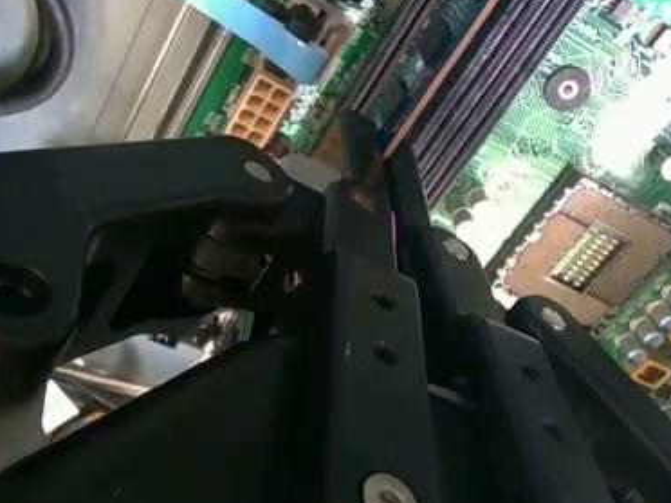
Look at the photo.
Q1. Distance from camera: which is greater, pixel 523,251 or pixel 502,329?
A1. pixel 523,251

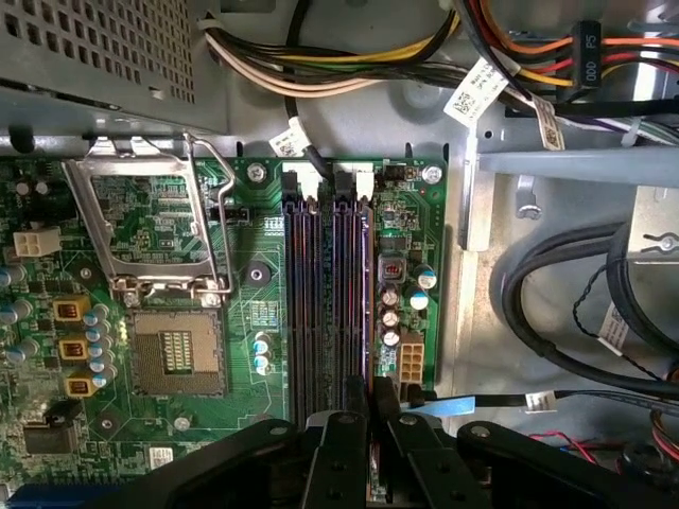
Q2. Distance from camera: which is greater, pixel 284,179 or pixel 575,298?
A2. pixel 575,298

